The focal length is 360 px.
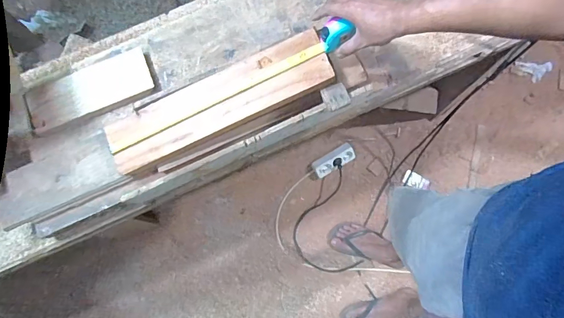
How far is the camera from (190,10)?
34.29 inches

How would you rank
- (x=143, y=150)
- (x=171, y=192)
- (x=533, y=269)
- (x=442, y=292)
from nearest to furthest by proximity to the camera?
(x=533, y=269), (x=442, y=292), (x=143, y=150), (x=171, y=192)

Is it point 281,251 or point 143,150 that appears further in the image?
point 281,251

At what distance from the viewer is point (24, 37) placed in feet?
4.581

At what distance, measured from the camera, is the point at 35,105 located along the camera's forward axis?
32.25 inches

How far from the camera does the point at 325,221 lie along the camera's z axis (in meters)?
1.357

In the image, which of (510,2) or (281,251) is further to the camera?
(281,251)

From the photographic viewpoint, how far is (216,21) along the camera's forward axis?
84.7 cm

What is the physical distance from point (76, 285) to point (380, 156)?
4.047 ft

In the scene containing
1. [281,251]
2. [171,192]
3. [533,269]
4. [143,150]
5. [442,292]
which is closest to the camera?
[533,269]

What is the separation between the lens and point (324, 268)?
1.306 metres

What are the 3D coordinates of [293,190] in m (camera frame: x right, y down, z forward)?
(0.044, 0.117, 1.363)

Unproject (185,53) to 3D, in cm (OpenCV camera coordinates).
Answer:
(-22.2, -24.3, 83.5)

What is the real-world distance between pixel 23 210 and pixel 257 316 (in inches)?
33.21

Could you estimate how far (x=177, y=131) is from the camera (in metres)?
0.687

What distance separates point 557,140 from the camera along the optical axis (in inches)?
56.93

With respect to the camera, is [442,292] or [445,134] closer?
[442,292]

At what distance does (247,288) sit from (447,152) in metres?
0.905

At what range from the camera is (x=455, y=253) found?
0.497 meters

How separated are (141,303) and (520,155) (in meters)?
1.544

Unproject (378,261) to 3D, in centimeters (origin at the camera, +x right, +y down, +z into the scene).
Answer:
(34.3, 36.1, 128.8)

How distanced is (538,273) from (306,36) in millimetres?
525

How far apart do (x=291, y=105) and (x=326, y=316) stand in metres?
0.886
